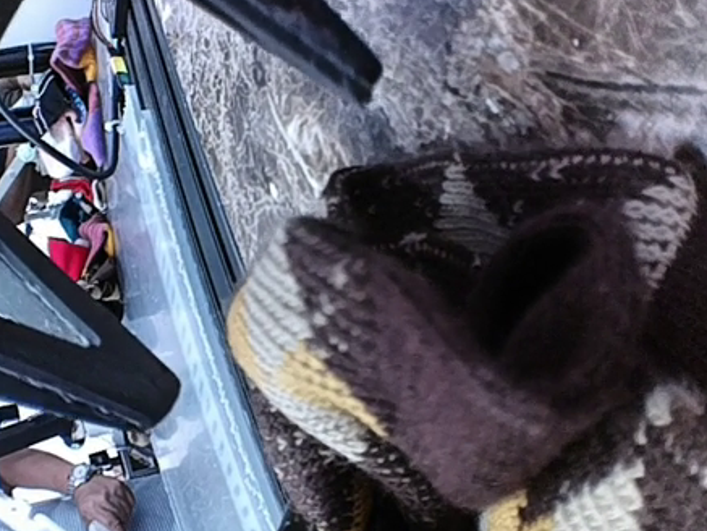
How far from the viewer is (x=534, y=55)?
0.218 feet

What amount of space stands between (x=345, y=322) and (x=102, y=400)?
4.1cm

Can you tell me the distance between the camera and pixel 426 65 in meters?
0.086

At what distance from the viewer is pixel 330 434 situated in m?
0.064

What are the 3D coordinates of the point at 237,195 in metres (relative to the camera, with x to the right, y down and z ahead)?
(-0.039, -0.023, 0.180)

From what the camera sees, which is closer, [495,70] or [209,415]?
[495,70]

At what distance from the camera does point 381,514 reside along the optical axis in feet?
0.239

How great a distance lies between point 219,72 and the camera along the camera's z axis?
0.583 feet

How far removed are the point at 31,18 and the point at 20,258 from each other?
650 millimetres

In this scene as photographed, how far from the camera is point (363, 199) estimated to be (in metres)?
0.080

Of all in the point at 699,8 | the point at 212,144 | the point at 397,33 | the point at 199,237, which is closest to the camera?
the point at 699,8

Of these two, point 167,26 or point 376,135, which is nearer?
point 376,135

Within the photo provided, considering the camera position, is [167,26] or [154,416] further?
[167,26]

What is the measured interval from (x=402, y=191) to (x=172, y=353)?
0.954 feet

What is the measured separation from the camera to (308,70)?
6.8 cm

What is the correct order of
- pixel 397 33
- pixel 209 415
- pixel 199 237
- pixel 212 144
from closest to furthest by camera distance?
pixel 397 33
pixel 212 144
pixel 199 237
pixel 209 415

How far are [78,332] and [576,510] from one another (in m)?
0.076

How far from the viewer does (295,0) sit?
0.202 ft

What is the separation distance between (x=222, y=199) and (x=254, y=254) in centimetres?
3.2

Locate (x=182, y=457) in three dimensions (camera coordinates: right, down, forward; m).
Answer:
(-0.134, 0.150, 0.402)

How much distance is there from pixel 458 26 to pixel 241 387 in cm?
16.8

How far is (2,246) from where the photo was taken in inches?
3.45

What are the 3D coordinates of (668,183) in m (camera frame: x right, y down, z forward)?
(0.033, -0.009, 0.051)
